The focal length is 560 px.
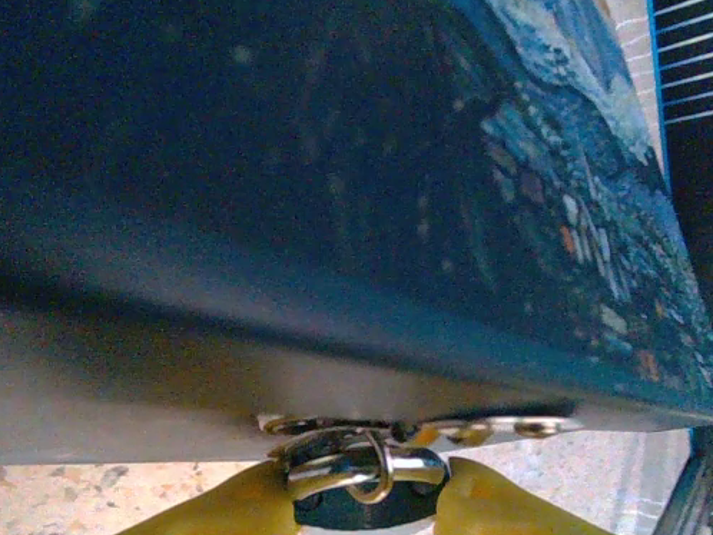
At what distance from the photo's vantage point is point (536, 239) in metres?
0.066

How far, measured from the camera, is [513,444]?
0.258 m

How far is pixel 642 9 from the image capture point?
1.645ft

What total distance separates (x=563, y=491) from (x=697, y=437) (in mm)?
375

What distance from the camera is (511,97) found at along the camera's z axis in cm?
7.2

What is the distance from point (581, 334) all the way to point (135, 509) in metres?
0.103

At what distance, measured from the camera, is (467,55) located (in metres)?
0.066

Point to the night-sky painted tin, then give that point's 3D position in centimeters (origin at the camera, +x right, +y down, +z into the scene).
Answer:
(331, 165), at (-0.2, -0.8, 4.6)

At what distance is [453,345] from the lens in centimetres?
5.0

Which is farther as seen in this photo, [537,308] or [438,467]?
[438,467]

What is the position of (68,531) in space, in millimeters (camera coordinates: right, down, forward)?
(-58, 53, 109)

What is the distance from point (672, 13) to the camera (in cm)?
56.9

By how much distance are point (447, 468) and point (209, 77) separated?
0.067 meters

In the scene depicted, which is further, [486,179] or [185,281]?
[486,179]

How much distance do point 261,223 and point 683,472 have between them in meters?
0.613

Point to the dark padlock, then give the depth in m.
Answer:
(361,512), 0.078 m

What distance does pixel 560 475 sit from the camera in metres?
0.297

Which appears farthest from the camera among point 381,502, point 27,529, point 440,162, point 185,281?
point 27,529

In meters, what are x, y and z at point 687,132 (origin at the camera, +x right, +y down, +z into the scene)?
(0.339, -0.138, 0.571)
